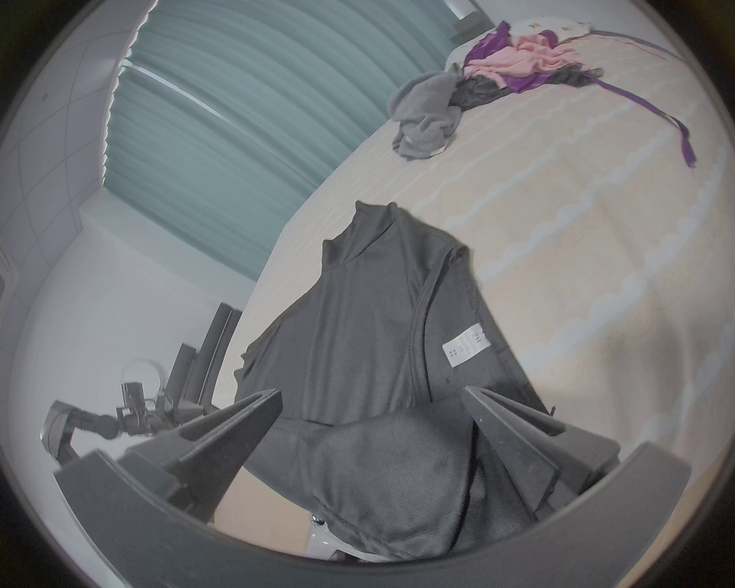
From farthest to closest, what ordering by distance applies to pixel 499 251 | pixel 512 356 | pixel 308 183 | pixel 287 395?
1. pixel 308 183
2. pixel 287 395
3. pixel 499 251
4. pixel 512 356

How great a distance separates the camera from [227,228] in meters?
1.855

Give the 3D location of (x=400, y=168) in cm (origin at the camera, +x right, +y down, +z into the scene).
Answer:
(7.0, -26.4, 37.2)

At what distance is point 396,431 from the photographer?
0.124m

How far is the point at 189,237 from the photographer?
5.741ft

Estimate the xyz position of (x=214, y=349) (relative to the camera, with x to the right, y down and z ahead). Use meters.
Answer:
(-1.641, 0.598, 1.770)

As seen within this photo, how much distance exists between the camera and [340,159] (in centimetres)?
138.5

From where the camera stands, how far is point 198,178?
4.521 ft

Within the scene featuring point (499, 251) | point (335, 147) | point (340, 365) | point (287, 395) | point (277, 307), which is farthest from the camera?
point (335, 147)

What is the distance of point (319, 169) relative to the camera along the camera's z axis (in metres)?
1.448

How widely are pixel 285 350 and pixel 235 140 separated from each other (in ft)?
6.123

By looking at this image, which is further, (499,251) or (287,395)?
(287,395)

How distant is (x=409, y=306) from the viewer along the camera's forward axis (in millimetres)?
184

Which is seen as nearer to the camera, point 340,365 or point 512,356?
point 512,356

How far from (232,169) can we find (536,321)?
84.96 inches

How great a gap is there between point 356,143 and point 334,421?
1.692 metres

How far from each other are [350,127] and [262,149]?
0.748 meters

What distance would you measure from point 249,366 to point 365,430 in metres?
0.440

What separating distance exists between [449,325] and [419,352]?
32mm

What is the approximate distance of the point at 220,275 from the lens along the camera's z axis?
2077mm

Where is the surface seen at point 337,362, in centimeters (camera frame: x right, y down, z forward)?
(-3.4, 7.8, 21.8)

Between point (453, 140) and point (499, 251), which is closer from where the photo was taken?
point (499, 251)

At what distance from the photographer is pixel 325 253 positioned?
36.8cm
